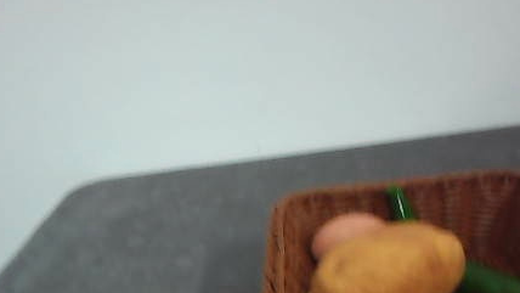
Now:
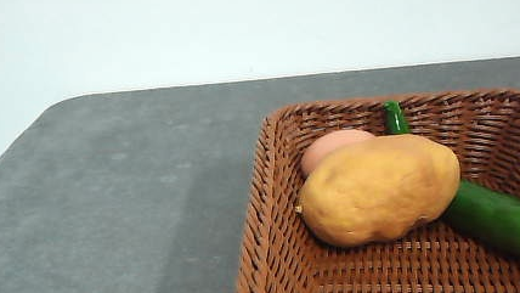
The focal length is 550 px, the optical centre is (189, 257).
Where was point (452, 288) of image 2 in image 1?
out of view
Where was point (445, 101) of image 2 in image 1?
[446, 183]
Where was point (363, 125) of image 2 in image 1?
[369, 207]
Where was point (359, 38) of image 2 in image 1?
[360, 116]
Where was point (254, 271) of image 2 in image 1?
out of view
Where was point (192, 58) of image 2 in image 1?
[202, 141]
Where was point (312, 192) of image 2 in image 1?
[323, 280]
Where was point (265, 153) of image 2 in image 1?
[275, 242]
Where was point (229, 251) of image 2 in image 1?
out of view
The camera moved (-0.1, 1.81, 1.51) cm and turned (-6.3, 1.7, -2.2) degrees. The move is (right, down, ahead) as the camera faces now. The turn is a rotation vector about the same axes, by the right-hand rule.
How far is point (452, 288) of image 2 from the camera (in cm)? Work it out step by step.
Match in image 1: out of view, so can't triangulate
Depth by eye: about 30.0 cm
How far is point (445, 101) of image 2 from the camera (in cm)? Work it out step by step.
Match in image 1: (446, 183)
Lens distortion: small
Corrected for the turn = (446, 183) rotated by (6.3, -1.7, 2.2) degrees = (435, 131)
Disparity in y = 131 - 101 = 30 px
Pixels from centre = 131 - 257 = -126 px
Depth = (focal length * move down - pixels from centre * move ahead) / disparity = (550 * 1.81 - (-126) * 1.51) / 30 = (995.5 - (-190.26)) / 30 = 1185.76 / 30 = 39.5 cm
